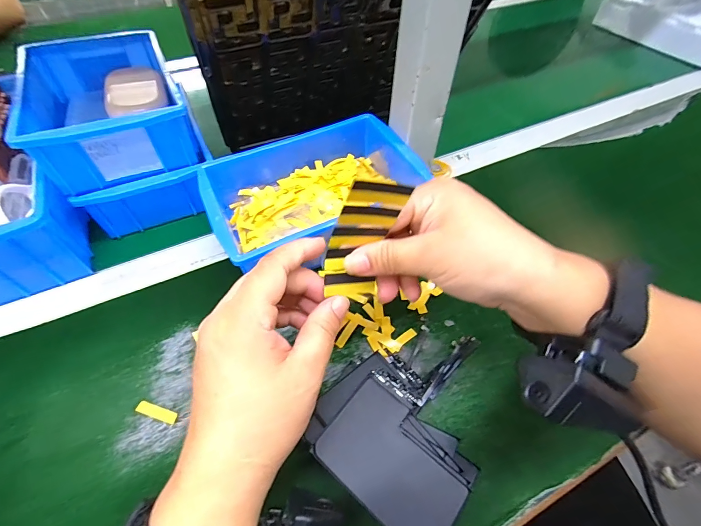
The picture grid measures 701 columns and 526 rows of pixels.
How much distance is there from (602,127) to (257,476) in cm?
59.4

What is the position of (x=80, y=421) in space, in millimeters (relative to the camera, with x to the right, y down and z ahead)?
(-202, 118, 256)

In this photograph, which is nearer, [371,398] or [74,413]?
[371,398]

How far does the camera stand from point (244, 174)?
362 mm

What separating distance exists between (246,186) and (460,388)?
0.941 feet

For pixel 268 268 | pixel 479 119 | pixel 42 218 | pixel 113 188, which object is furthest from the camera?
pixel 479 119

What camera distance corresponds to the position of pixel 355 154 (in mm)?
408

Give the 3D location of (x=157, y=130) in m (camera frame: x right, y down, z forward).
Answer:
(-0.170, -0.117, 0.304)

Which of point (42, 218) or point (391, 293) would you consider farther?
point (42, 218)

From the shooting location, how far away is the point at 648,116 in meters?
0.486

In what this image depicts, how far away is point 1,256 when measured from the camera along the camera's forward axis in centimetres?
28.0

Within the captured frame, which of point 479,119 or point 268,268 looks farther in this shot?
point 479,119

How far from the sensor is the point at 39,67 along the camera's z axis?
14.63 inches

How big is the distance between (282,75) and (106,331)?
11.63 inches

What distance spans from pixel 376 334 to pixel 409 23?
26.0cm

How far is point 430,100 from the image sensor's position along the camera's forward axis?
32.3 centimetres

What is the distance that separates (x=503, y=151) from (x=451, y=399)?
1.089 feet

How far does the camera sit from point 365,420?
0.737ft

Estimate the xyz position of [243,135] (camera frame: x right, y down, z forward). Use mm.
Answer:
(-135, -161, 434)

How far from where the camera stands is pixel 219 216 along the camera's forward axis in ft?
0.968

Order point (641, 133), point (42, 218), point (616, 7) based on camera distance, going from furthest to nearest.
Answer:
point (616, 7) → point (641, 133) → point (42, 218)

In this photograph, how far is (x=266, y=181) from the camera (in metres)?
0.377

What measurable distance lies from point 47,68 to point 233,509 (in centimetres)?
48.3
